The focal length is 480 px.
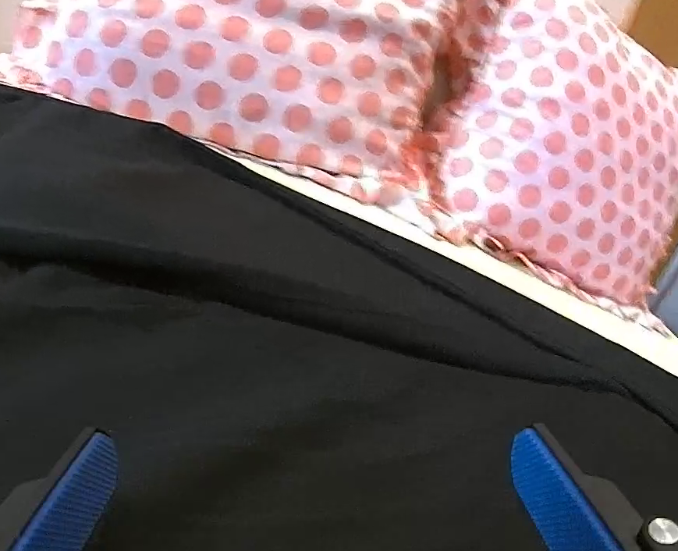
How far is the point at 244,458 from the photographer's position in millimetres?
151

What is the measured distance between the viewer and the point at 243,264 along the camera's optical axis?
228mm

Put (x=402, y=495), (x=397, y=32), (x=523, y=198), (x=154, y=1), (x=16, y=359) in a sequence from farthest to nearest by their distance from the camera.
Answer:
(x=523, y=198)
(x=397, y=32)
(x=154, y=1)
(x=402, y=495)
(x=16, y=359)

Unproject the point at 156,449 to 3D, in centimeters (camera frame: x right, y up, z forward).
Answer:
(-5.8, -5.5, 13.8)

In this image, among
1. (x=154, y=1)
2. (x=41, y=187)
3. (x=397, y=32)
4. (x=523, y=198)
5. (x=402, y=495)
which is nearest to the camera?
(x=402, y=495)

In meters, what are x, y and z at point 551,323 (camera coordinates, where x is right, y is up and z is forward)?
(0.154, -0.033, 0.322)

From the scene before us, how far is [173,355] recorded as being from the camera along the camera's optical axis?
179 millimetres

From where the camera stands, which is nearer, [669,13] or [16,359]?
[16,359]

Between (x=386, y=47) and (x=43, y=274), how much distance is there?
413mm

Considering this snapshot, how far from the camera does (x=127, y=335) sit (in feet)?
0.578

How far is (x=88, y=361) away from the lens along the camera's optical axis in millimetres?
155

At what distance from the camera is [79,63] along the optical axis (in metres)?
0.383

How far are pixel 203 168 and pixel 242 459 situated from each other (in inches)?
9.73

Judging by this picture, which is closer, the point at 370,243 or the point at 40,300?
the point at 40,300

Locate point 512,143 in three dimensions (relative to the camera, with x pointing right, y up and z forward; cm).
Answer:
(20.3, 15.6, 52.3)

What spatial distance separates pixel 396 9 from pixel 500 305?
33.7cm

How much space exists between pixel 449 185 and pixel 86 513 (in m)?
0.524

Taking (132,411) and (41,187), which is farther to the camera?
(41,187)

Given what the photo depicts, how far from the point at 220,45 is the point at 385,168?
0.211 meters

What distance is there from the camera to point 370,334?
24.8cm

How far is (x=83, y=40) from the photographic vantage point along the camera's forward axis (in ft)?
1.229

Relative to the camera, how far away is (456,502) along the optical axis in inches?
6.76

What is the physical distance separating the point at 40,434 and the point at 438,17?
53.2 cm
